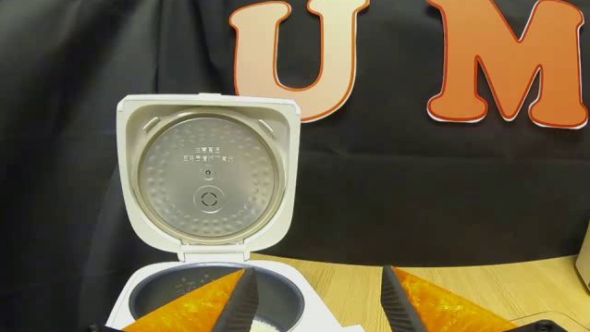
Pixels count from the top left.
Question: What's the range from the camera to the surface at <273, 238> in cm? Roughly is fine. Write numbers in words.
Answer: Forty-four centimetres

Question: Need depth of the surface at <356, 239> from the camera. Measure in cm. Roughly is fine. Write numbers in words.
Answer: Sixty-five centimetres

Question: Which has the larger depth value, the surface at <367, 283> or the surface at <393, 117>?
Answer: The surface at <367, 283>

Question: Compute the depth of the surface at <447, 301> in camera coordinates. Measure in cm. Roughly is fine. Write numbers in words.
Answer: Ten centimetres

